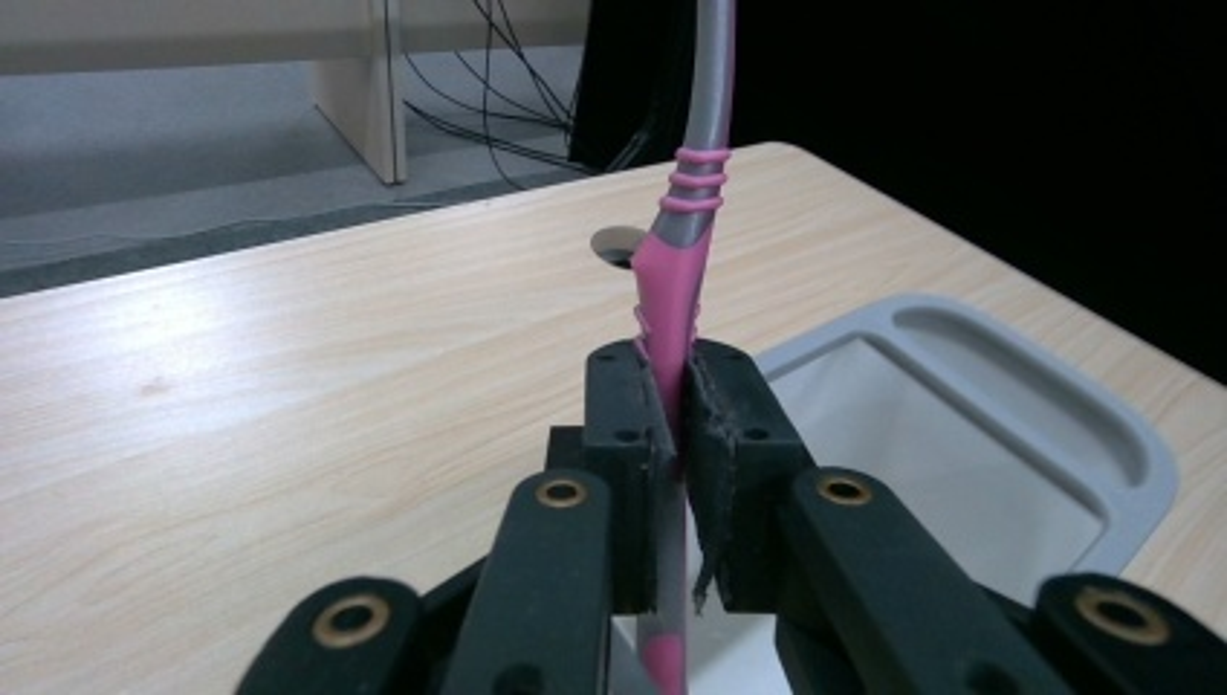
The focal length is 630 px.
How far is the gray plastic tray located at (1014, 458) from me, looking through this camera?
5.9 inches
